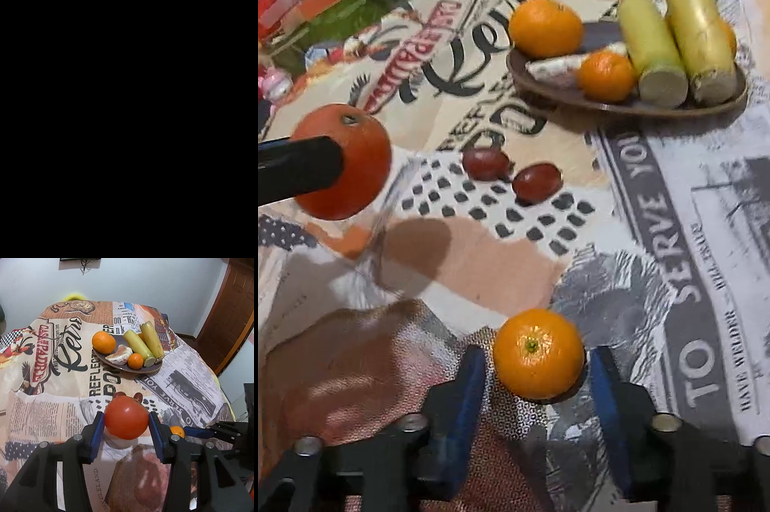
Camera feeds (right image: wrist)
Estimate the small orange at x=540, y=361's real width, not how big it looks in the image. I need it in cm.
3.2 cm.

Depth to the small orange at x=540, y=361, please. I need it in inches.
4.6 in.

